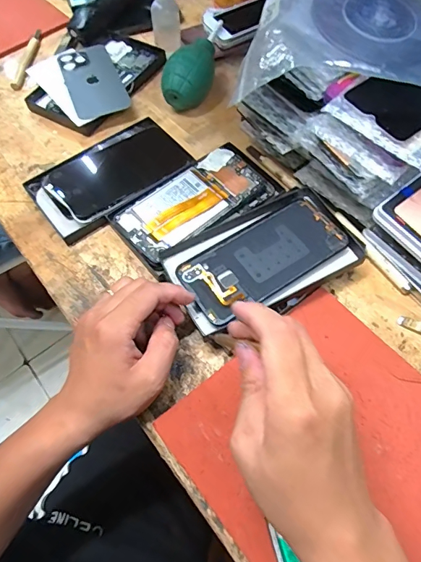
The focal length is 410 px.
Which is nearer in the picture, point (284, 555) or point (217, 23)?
point (284, 555)

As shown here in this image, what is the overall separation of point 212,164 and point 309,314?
0.656 ft

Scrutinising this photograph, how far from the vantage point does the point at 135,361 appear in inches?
12.65

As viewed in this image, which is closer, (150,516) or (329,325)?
(329,325)

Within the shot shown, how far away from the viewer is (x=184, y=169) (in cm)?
45.4

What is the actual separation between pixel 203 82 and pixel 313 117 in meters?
0.18

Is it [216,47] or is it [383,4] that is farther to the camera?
[216,47]

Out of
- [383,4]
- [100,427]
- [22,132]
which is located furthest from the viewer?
[22,132]

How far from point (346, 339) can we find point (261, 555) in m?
0.18

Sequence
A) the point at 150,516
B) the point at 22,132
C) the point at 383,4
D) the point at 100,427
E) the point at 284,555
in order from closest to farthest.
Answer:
1. the point at 284,555
2. the point at 100,427
3. the point at 383,4
4. the point at 150,516
5. the point at 22,132

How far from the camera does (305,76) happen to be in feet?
1.26

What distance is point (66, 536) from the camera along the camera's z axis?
1.438ft

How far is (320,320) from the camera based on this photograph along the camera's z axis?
1.244 feet

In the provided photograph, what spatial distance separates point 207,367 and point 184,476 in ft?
0.29

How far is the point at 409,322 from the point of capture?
0.38m

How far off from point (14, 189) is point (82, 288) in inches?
6.35

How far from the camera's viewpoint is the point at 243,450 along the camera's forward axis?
24.0 centimetres

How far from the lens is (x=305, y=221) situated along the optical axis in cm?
41.1

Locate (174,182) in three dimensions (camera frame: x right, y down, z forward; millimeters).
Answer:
(-38, -106, 440)

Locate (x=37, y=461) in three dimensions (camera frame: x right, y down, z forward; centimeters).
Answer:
(-13.3, 14.0, 31.7)

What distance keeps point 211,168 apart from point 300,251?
141 millimetres

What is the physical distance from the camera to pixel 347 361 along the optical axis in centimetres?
36.0

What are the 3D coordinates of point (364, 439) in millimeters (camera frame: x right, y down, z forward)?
(124, 128, 330)
